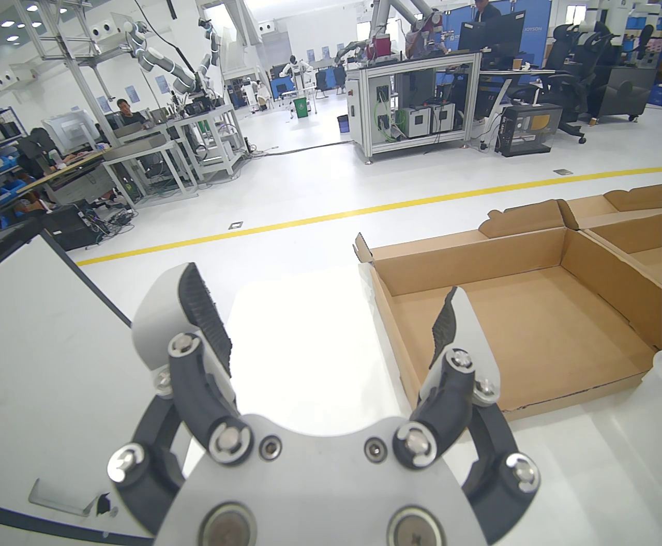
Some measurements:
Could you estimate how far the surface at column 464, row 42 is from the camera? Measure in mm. 2330 millimetres
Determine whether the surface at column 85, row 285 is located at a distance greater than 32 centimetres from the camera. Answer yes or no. yes
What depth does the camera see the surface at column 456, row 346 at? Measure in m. 0.088 metres
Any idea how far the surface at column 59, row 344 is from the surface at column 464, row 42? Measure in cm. 369.1 centimetres
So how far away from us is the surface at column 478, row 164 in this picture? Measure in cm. 236.8 centimetres
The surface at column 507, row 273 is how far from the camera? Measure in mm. 390 millimetres
